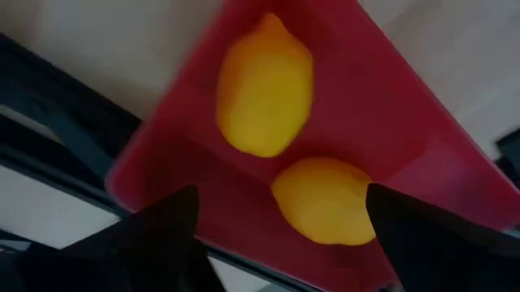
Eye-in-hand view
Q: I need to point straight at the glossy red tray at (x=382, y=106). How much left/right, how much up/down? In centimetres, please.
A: It needs 7cm to the right and 2cm up.
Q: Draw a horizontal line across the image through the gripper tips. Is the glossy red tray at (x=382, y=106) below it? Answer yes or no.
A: No.
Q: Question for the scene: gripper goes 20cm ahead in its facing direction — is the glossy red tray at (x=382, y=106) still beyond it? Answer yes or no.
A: No
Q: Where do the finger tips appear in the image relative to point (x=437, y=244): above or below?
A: In the image, the finger tips are above point (x=437, y=244).
